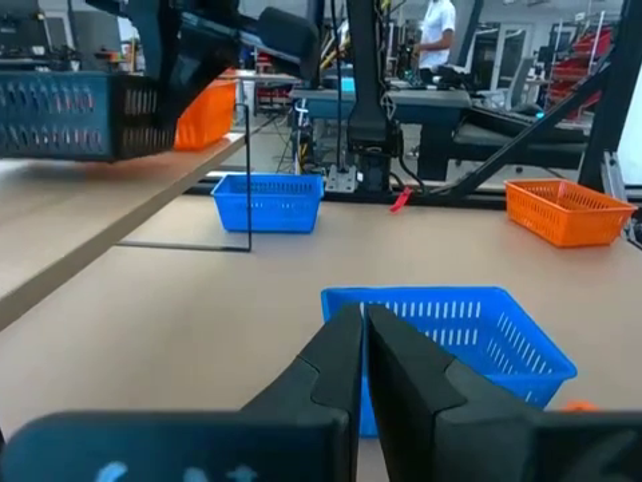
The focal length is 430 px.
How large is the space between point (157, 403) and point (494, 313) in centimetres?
27.8

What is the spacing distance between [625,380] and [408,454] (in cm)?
37.2

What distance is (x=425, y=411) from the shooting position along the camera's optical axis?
6.1 cm

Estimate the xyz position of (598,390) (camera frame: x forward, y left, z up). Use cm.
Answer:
(33.8, -22.1, -11.9)

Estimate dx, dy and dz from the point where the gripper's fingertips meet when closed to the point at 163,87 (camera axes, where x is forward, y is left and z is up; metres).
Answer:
(0.219, 0.130, 0.136)

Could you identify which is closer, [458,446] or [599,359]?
[458,446]

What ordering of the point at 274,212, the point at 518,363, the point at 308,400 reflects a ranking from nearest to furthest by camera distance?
1. the point at 308,400
2. the point at 518,363
3. the point at 274,212

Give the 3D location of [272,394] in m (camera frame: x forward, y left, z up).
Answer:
(0.063, 0.007, -0.022)

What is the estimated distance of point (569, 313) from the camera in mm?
441

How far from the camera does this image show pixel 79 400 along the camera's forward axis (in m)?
0.315

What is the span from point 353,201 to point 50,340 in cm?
50.3

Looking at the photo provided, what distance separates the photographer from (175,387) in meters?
0.330

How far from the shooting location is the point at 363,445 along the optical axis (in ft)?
0.908

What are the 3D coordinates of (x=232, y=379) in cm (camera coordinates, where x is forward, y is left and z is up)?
(34.1, 7.0, -10.9)

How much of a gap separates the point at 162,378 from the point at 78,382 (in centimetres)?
6.3

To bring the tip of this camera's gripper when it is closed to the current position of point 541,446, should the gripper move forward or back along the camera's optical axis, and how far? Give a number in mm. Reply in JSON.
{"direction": "back", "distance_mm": 74}

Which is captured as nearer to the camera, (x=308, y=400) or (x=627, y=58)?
(x=308, y=400)

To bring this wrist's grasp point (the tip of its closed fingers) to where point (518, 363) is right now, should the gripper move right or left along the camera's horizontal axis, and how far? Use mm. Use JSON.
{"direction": "right", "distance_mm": 139}

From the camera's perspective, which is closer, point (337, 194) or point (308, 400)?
point (308, 400)

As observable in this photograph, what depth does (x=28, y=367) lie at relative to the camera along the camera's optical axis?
349mm

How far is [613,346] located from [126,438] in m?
0.462

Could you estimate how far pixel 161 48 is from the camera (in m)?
0.310

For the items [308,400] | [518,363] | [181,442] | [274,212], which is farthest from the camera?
[274,212]

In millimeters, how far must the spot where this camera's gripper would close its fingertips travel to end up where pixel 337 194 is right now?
657

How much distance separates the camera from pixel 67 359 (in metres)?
0.358

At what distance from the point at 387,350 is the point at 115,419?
54mm

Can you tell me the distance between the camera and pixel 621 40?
2.128ft
